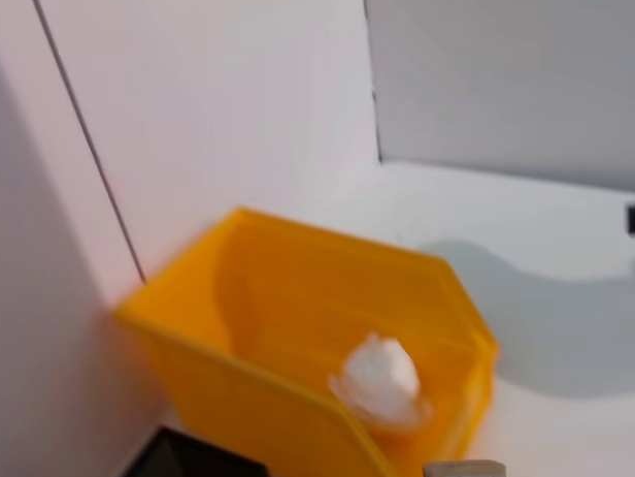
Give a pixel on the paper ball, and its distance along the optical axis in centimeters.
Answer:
(379, 381), 42.5 centimeters

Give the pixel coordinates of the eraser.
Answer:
[464,472]

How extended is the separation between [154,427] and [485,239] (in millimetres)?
356

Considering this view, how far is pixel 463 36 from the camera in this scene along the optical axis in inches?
26.01

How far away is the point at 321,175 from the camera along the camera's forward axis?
0.66 metres

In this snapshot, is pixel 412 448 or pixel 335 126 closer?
pixel 412 448

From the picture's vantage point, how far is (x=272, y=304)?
0.52m

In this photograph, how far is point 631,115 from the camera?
24.80 inches

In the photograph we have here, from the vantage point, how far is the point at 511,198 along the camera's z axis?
0.68 meters

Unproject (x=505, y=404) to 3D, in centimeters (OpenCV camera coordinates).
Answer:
(13.7, 12.0, 46.0)

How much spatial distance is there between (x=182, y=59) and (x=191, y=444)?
0.885ft

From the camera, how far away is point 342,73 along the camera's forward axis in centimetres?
66.3

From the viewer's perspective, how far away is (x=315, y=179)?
0.65 metres

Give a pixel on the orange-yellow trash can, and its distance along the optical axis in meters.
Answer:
(252,341), 0.532 meters

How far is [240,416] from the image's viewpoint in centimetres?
40.3

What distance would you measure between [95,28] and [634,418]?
0.44m

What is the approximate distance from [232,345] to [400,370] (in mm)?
148

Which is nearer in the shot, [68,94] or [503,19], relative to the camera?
[68,94]

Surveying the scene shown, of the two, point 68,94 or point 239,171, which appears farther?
point 239,171

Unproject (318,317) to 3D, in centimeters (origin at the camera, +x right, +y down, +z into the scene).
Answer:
(0.0, 6.2, 49.4)
